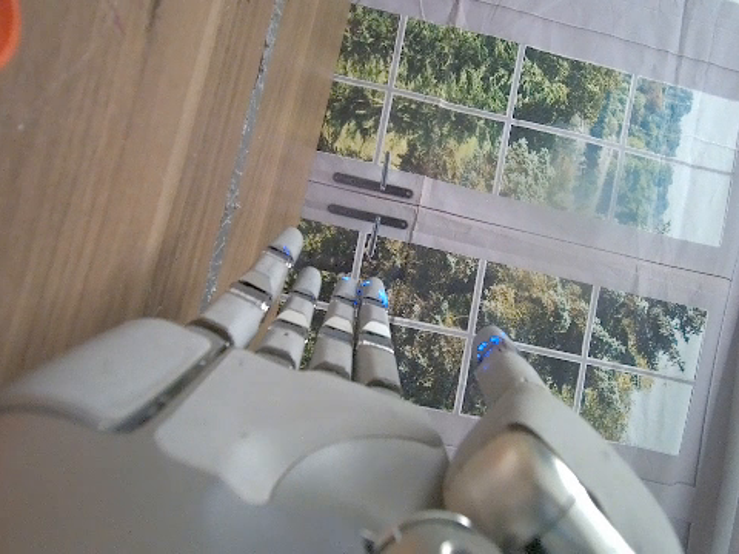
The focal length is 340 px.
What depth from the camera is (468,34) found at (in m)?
0.56

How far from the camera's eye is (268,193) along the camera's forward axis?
352 mm

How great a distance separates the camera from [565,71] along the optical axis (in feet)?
1.82

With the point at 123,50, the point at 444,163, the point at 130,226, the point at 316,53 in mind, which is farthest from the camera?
the point at 444,163

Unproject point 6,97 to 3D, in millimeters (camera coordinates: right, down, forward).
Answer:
(-102, -47, 104)

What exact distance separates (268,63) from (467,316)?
40.5cm

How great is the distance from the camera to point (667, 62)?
0.56 m

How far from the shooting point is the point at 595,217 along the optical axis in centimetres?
54.7

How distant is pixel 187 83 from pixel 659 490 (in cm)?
79.4

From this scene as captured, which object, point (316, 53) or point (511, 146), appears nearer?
point (316, 53)

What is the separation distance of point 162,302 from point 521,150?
539 mm

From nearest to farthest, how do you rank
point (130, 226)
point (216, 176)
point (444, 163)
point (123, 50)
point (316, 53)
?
point (123, 50), point (130, 226), point (216, 176), point (316, 53), point (444, 163)

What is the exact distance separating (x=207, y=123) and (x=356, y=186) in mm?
336

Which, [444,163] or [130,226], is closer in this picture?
[130,226]

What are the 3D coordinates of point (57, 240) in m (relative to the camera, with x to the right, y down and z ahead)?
(-0.112, -0.012, 0.130)

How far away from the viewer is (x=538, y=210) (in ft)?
1.79

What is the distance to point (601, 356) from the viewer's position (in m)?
0.54

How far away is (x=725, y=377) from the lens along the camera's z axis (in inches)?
21.41

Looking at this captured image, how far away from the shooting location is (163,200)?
0.19 meters

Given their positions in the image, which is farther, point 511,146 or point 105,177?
point 511,146

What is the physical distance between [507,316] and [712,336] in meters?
0.35

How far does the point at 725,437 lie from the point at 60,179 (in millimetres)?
862

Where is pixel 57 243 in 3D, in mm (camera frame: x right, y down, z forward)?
(-112, -11, 130)
